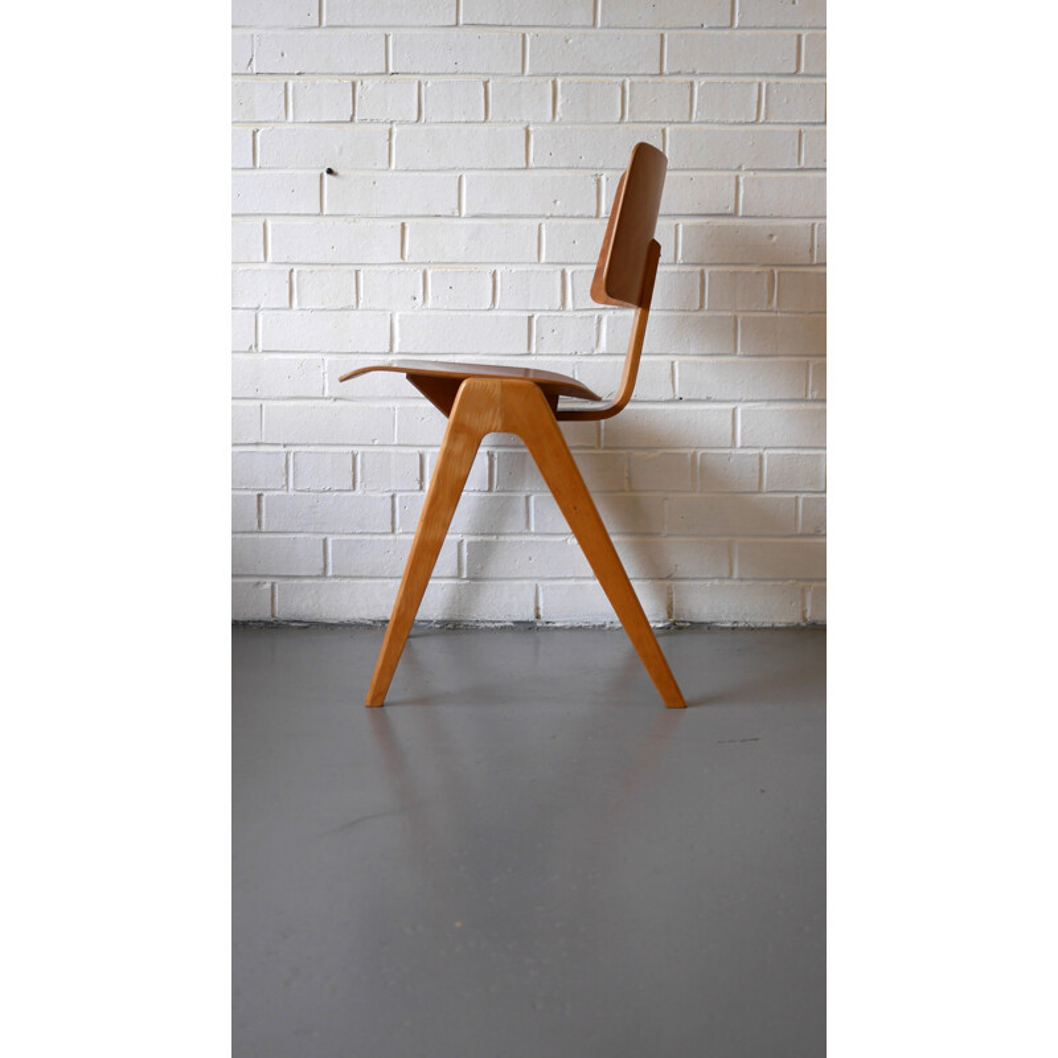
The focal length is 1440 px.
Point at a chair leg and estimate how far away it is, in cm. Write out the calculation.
Location: (589, 529)
Edges: (517, 384), (679, 706)
Span in pixels = √((679 - 517)² + (706 - 384)²) = 360 px
Physical span ≈ 48.1 cm
Distance from the camera = focal length · physical span / span in pixels = 1440 · 48.1 / 360 = 192.4 cm
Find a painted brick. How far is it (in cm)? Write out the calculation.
Location: (737, 602)
Edges: (672, 601), (800, 605)
Span in pixels = √((800 - 672)² + (605 - 601)²) = 128 px
Physical span ≈ 21.2 cm
Distance from the camera = focal length · physical span / span in pixels = 1440 · 21.2 / 128 = 238.5 cm
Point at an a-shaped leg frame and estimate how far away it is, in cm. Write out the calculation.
Location: (570, 500)
Edges: (454, 405), (668, 706)
Span in pixels = √((668 - 454)² + (706 - 405)²) = 369 px
Physical span ≈ 49.2 cm
Distance from the camera = focal length · physical span / span in pixels = 1440 · 49.2 / 369 = 192.0 cm
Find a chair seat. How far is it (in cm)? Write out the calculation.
Location: (482, 370)
Edges: (341, 376), (601, 397)
Span in pixels = √((601 - 341)² + (397 - 376)²) = 261 px
Physical span ≈ 35.1 cm
Distance from the camera = focal length · physical span / span in pixels = 1440 · 35.1 / 261 = 193.7 cm
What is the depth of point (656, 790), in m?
1.634
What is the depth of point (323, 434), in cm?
236.1
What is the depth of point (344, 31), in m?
2.280
